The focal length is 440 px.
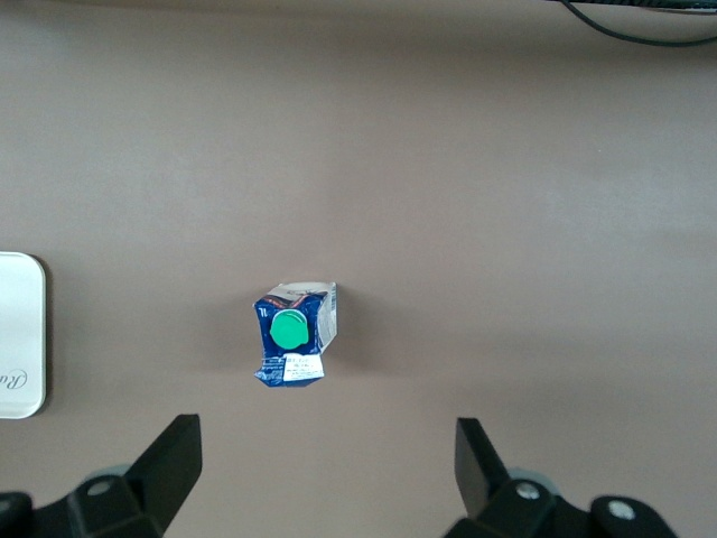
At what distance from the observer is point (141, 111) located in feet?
1.811

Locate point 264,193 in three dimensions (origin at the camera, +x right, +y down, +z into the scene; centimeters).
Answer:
(-12.4, -10.0, 55.9)

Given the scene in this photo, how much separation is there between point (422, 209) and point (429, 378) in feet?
0.730

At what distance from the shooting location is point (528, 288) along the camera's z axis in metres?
0.567

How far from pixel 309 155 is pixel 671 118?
469 millimetres

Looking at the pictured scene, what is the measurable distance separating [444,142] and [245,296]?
32.4cm

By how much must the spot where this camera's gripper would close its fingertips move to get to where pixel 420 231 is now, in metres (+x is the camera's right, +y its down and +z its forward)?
(0.088, -0.111, 0.398)

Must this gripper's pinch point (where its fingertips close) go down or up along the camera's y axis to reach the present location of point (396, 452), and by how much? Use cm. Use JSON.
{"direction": "down", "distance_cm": 18.4}

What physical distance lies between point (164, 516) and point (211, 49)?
56.8 centimetres

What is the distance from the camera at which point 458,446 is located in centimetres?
14.0

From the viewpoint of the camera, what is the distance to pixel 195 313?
56.8 centimetres

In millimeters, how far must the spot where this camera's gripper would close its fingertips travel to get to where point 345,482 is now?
476

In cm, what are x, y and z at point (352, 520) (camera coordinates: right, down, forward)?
(-1.2, 34.0, 58.6)

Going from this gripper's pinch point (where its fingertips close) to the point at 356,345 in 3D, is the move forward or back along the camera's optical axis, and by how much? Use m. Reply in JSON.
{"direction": "forward", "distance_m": 0.407}

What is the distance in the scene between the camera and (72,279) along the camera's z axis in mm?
566

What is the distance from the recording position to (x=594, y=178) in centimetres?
55.8

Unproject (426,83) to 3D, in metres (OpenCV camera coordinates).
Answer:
(0.083, -0.239, 0.551)

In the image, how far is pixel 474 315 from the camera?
569mm

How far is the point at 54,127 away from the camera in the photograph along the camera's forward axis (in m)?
0.553

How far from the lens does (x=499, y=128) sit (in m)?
0.554

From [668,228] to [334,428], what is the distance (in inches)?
20.19

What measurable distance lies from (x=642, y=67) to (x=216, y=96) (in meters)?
0.547
